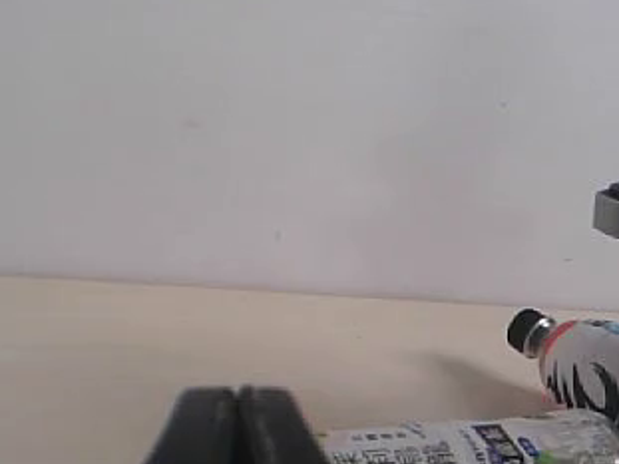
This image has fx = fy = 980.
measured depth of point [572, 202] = 790 millimeters
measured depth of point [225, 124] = 674 millimeters
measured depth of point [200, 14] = 634 millimeters
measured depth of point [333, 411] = 604 millimeters
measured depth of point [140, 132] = 660 millimeters
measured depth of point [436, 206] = 756 millimeters
